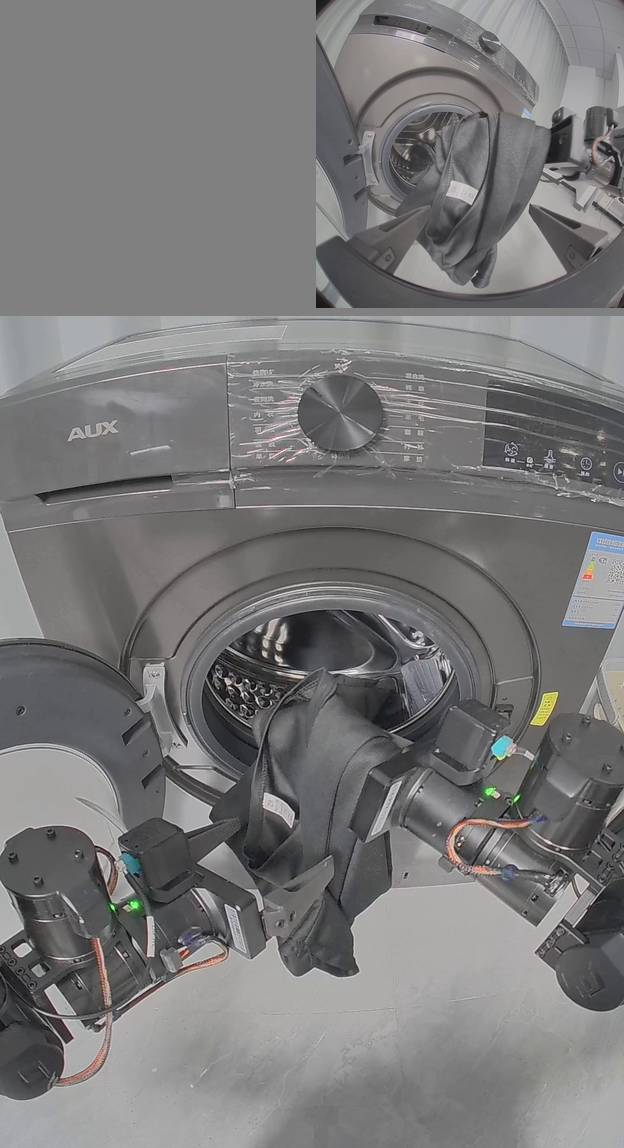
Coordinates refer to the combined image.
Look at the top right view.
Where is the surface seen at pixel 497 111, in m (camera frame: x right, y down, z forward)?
(0.079, -0.126, 0.286)

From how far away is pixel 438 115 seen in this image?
1.572ft

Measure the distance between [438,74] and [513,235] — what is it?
908 mm

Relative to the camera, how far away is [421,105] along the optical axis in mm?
187

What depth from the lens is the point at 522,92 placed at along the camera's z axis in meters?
0.28

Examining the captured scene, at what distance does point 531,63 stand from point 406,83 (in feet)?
4.82

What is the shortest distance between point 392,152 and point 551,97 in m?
2.31

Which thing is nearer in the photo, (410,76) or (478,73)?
(410,76)

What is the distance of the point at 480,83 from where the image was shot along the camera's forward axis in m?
0.22

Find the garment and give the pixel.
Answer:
(485, 168)

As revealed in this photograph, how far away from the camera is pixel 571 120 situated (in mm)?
72

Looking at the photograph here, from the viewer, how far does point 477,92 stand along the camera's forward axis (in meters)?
0.23

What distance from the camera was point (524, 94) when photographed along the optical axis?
0.956ft

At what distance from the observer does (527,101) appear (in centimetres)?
31.8

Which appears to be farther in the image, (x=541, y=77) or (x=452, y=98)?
(x=541, y=77)

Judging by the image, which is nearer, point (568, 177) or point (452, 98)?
point (568, 177)

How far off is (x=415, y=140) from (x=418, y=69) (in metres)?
0.38

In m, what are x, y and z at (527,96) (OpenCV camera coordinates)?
(0.199, -0.202, 0.304)
